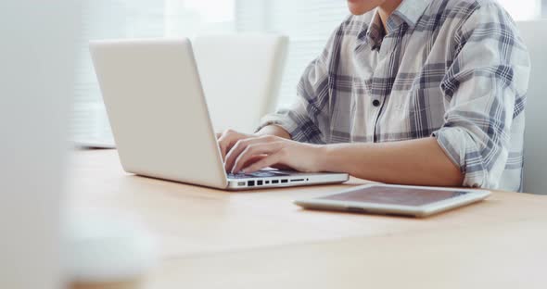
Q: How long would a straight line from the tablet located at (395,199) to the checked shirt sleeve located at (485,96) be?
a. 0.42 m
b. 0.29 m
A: a
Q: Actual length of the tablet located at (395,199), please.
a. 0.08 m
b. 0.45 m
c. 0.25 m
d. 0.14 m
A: c
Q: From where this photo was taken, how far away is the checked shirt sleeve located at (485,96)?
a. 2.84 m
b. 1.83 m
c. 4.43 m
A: b
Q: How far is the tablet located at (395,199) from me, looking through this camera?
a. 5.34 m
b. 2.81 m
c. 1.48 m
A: c
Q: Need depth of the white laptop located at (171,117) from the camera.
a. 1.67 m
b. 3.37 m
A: a
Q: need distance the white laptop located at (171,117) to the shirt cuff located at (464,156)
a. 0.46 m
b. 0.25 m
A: a
